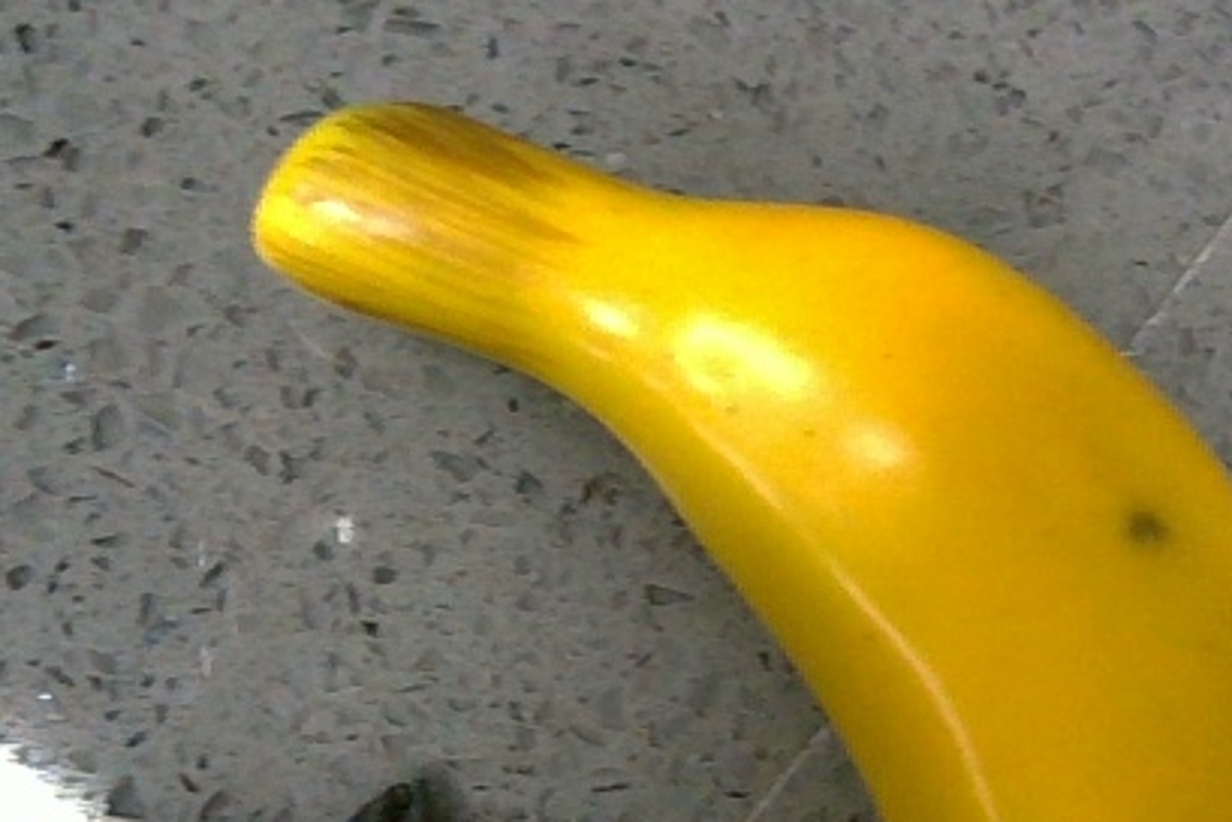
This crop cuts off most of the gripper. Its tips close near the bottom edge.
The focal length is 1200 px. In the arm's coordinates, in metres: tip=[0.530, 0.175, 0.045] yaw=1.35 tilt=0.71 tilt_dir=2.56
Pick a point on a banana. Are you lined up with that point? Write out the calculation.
Banana: at (1034, 609)
Where the gripper would land if it went straight down: (867, 810)
Offset right in the picture ≈ 0.004 m
Offset up in the picture ≈ 0.016 m
Picture right, in the arm's axes = (cos(yaw), sin(yaw)) = (cos(1.35), sin(1.35)) = (0.219, 0.976)
Picture up, in the arm's axes = (-sin(yaw), cos(yaw)) = (-0.976, 0.219)
Move = offset right · picture right + offset up · picture up = 0.004 · (0.219, 0.976) + 0.016 · (-0.976, 0.219) = (-0.015, 0.007) m
New position = tip + move = (0.530, 0.175) + (-0.015, 0.007) = (0.515, 0.182) m
Length of the move = √((-0.015)² + 0.007²) = 0.017 m
Lined up (within 0.02 m)? 0.017 < 0.02, so yes
